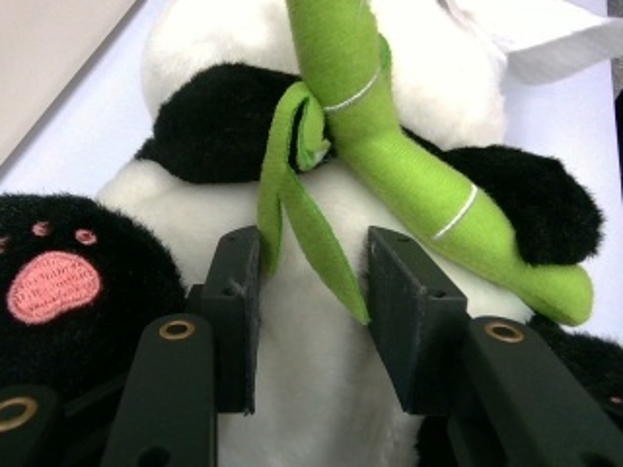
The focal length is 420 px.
In camera coordinates, the surface at x=513, y=84 has a depth of 25 cm.
The distance between the camera and the surface at x=228, y=98 comes out to 11 cm.
From the look of it, the surface at x=82, y=34 is 23 cm from the camera.
Relative to the camera, the surface at x=281, y=45 is deeper than the surface at x=538, y=267 by 4 cm.
